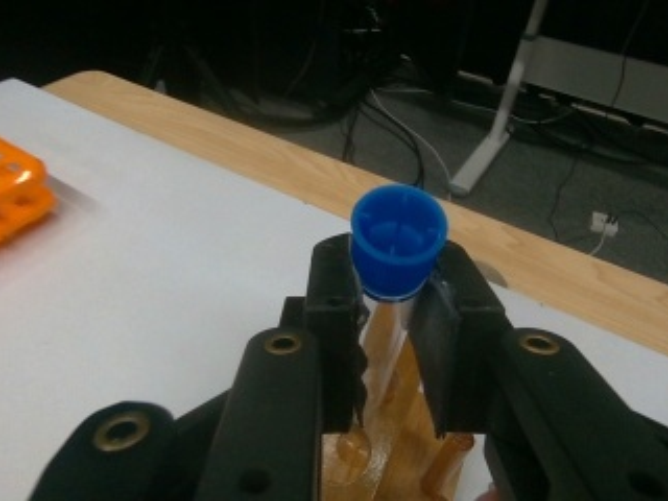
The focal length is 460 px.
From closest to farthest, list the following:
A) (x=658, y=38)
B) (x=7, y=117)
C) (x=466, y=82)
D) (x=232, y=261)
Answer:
(x=232, y=261), (x=7, y=117), (x=658, y=38), (x=466, y=82)

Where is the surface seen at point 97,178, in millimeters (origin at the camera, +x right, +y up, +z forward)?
(-207, 63, 397)

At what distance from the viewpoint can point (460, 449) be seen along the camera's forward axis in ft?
0.59

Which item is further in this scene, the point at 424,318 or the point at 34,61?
the point at 34,61

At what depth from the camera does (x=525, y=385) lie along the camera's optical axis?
61 millimetres

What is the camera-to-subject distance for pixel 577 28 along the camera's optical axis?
58.94 inches

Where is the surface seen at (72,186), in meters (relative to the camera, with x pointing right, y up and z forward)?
(-0.222, 0.054, 0.386)

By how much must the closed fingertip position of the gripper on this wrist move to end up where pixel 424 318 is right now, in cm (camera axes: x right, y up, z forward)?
(0.7, -0.7, -2.5)

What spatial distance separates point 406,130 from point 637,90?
747mm

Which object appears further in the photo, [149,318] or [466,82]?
[466,82]

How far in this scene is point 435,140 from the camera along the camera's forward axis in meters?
1.68

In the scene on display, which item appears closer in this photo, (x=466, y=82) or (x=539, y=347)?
(x=539, y=347)

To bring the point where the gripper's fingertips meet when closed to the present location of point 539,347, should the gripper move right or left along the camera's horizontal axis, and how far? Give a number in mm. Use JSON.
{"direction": "right", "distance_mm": 22}

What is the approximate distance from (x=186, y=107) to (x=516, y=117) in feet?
5.16

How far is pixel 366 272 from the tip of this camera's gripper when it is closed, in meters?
0.04

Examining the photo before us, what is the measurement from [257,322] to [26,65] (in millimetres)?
1244

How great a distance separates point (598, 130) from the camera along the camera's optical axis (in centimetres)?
177.2

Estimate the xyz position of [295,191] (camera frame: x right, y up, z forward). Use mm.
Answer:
(-36, 56, 431)

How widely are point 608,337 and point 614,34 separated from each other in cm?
158.7

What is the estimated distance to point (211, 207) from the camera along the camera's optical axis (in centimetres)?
37.7

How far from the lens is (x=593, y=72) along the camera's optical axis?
1.38 metres

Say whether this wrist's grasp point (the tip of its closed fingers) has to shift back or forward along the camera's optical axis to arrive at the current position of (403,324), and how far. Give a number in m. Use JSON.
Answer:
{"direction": "back", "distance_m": 0.021}

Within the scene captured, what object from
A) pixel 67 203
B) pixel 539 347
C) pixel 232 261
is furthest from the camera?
pixel 67 203

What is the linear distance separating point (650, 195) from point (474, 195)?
0.61 meters

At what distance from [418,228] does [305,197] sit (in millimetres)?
355

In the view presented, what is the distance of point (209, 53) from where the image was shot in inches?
59.93

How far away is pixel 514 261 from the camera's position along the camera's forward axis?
1.244ft
